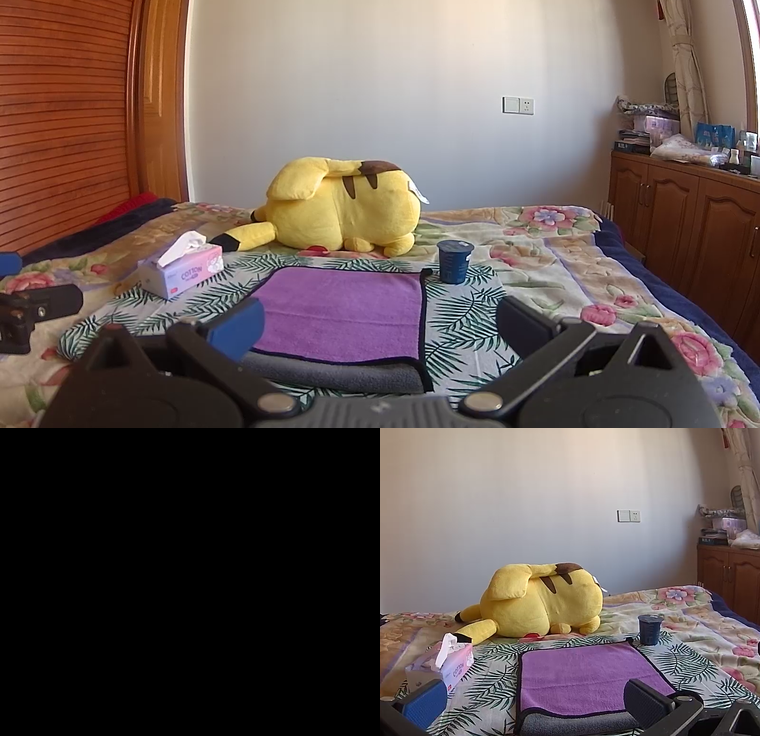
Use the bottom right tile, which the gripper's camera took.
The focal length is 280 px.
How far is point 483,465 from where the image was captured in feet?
5.452

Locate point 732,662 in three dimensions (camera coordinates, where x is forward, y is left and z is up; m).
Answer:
(0.577, -0.411, -0.182)

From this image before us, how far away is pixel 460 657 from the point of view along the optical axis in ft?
1.660

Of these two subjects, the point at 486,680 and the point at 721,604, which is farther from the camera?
the point at 721,604

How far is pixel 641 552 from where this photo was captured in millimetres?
1922

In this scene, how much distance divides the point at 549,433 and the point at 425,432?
864 millimetres

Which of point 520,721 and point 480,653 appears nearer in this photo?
point 520,721

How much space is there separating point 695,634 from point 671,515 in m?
1.365

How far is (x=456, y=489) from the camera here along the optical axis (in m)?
1.657

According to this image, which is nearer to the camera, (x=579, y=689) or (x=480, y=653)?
(x=579, y=689)

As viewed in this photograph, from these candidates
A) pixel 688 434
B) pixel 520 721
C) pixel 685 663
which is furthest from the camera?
pixel 688 434

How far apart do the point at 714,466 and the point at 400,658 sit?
2.411 m

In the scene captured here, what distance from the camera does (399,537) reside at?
5.351ft

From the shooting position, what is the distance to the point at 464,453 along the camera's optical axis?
5.330 ft

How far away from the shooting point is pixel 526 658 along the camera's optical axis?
1.950ft

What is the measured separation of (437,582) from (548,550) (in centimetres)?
78.7

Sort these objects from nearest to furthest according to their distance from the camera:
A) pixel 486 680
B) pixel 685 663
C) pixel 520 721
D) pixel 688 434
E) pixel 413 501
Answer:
pixel 520 721 < pixel 486 680 < pixel 685 663 < pixel 413 501 < pixel 688 434

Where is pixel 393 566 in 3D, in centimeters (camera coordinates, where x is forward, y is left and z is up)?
(165.1, 123.0, 14.7)

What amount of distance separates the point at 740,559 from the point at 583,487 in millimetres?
1127

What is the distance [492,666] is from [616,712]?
0.996 feet

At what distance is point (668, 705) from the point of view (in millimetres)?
93

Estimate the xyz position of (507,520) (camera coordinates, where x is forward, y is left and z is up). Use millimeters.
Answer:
(1750, 398, 411)

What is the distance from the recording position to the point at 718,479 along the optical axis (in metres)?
1.927
